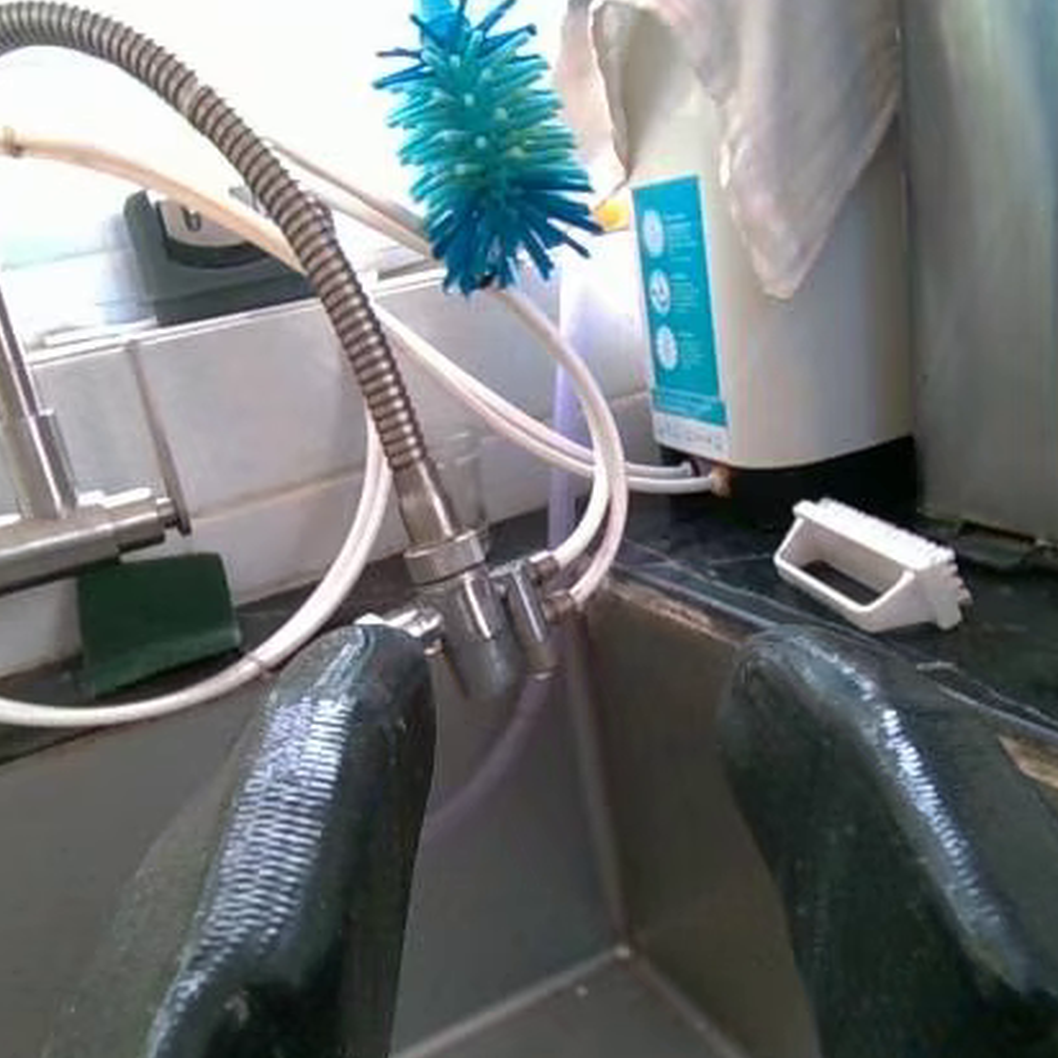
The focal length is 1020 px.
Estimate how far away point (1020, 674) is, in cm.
29.2
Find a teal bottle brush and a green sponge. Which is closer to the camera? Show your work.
Teal bottle brush: pixel (502, 183), depth ≈ 31.5 cm
Green sponge: pixel (155, 615), depth ≈ 42.1 cm
Comparison: 31.5 < 42.1
Closer to the camera: teal bottle brush
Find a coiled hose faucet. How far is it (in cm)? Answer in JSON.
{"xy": [445, 555], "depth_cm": 31.7}
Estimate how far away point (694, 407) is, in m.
0.444
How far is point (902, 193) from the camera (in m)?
0.369
